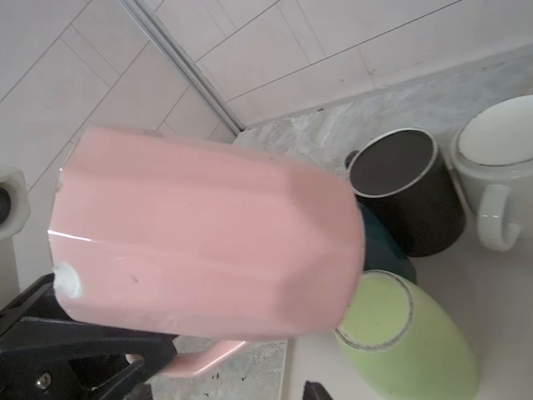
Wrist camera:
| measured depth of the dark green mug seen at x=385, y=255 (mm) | 263 |
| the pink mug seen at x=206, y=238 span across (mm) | 94 |
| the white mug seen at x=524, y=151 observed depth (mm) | 221 |
